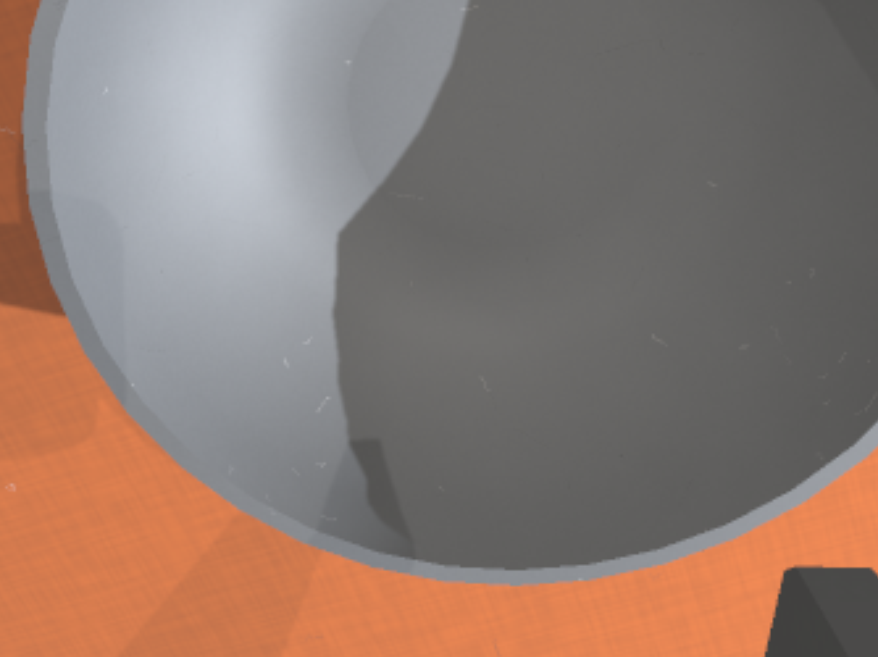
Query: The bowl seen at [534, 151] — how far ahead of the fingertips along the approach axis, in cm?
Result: about 11.0 centimetres
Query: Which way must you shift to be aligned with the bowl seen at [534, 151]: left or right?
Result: right
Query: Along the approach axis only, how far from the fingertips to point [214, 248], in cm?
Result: about 9.8 centimetres
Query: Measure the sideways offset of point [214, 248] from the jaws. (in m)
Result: left 0.026 metres
